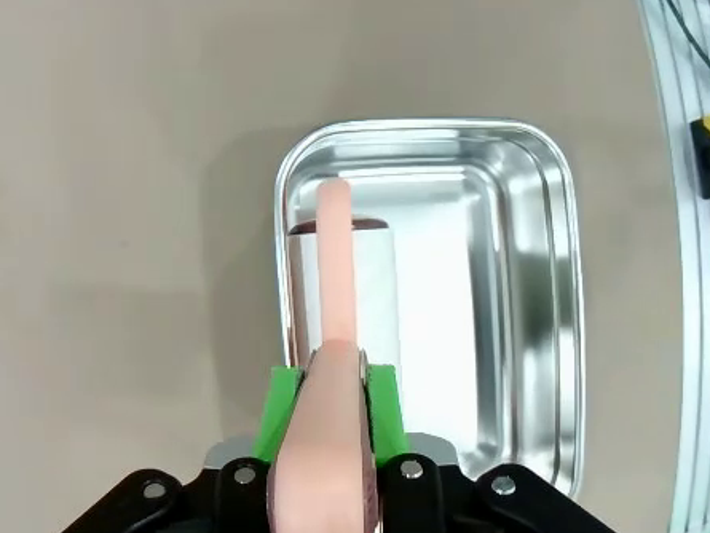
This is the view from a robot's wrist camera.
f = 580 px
**Question:** Let me know the depth of the tin @ (x=533, y=302). Answer in centimetres.
**Answer:** around 26.8 cm

**Question:** The point at (x=235, y=153) — depth, in centimetres?
**Answer:** around 25.7 cm

**Question:** Tell me if the point at (x=292, y=61) is farther away than the point at (x=386, y=324). Reply YES or NO.
**Answer:** YES

